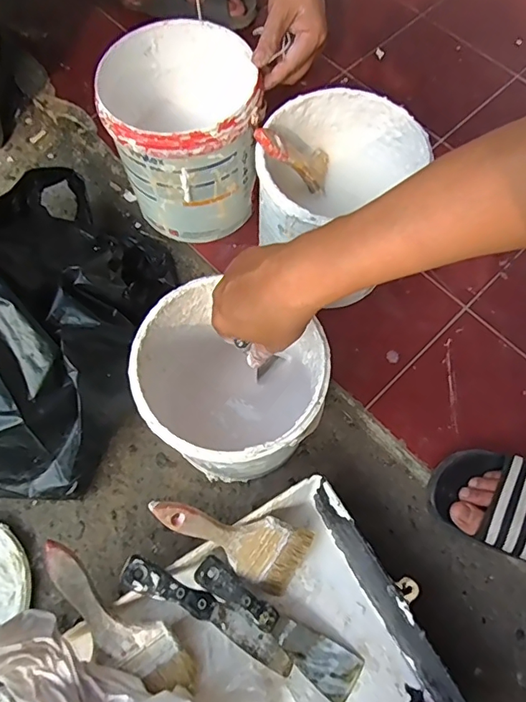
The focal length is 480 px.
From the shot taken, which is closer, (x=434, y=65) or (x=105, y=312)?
(x=105, y=312)

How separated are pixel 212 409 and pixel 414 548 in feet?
0.95

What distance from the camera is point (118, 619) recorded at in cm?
46.9

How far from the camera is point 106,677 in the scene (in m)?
0.45

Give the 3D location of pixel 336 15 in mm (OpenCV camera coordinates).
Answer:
(136, -620, 890)

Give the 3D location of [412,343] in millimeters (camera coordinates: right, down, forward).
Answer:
(194, -9, 623)

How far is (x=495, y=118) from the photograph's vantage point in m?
0.78

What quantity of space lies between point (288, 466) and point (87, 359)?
273mm

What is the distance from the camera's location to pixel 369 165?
60.2cm

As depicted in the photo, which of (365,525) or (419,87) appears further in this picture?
(419,87)

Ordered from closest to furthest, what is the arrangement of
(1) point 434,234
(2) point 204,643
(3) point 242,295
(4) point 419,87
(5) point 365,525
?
1. (1) point 434,234
2. (3) point 242,295
3. (2) point 204,643
4. (5) point 365,525
5. (4) point 419,87

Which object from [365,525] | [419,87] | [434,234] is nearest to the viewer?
[434,234]

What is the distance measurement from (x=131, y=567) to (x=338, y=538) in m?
0.23

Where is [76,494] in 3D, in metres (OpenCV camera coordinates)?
(-0.219, 0.168, 0.567)

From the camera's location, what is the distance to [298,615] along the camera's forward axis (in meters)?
0.54

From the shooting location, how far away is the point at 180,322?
1.705 ft

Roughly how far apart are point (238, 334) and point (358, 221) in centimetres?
13.3

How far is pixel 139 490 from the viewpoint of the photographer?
59.1 cm

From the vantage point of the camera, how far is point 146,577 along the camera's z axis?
467mm

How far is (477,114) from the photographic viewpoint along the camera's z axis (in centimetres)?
78.5

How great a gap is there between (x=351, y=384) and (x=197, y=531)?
0.25 meters

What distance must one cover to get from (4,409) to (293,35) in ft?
1.66
